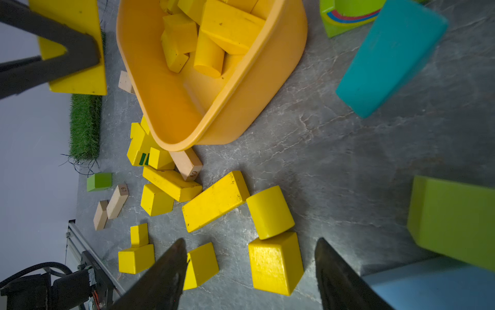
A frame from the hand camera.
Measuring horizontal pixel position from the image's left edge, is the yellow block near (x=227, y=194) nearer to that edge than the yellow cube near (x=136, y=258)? no
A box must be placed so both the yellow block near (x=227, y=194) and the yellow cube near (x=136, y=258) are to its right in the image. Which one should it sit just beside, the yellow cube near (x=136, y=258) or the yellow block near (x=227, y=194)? the yellow cube
